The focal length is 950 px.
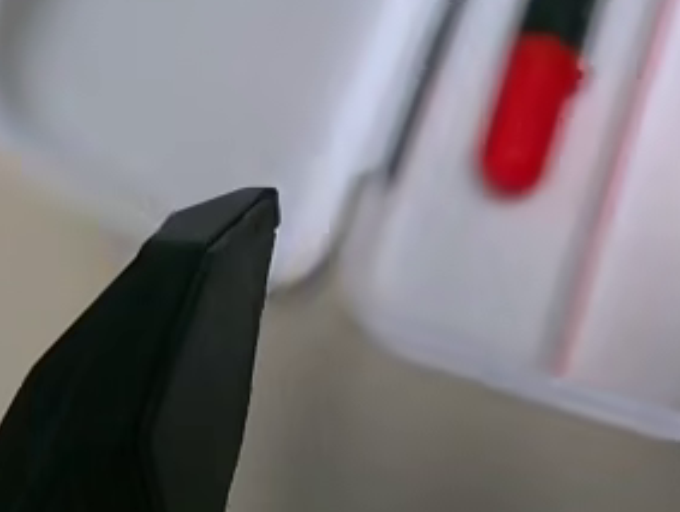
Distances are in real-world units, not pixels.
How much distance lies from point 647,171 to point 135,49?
0.343 feet

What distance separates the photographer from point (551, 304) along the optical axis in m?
0.190

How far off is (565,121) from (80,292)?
11.3cm

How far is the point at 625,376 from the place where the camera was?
18.2 centimetres

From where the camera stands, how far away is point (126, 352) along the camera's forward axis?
0.295ft

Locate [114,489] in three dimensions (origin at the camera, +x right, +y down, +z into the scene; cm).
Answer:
(-1.8, 1.9, 8.2)

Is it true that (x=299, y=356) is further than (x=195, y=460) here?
Yes

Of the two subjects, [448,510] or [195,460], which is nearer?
[195,460]

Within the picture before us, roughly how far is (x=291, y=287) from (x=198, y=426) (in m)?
0.109

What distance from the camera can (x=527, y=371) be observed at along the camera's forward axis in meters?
0.186

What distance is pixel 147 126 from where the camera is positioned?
165 millimetres

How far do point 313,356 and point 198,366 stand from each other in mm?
105

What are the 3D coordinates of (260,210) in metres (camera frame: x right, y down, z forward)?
(-0.009, -0.006, 0.119)

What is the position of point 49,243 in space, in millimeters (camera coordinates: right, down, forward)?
(-64, -3, 225)

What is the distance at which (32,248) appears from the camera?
0.226 meters

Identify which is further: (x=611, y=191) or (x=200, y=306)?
(x=611, y=191)

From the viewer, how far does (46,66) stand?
0.150m

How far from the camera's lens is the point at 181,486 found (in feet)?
0.298

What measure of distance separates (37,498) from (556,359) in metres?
0.128

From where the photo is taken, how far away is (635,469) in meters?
0.177
